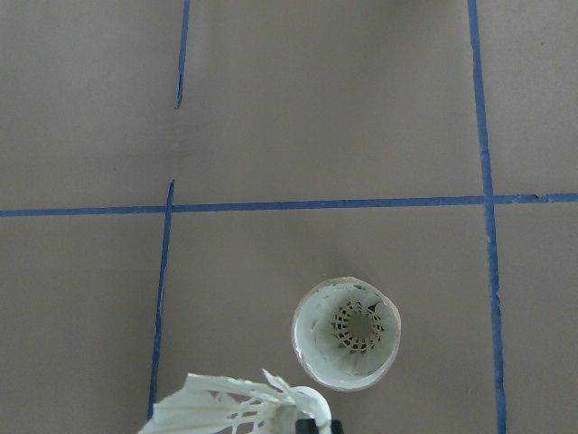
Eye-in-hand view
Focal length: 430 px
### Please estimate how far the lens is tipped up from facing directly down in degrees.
19°

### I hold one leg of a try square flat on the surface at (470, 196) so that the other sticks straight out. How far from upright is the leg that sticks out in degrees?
0°

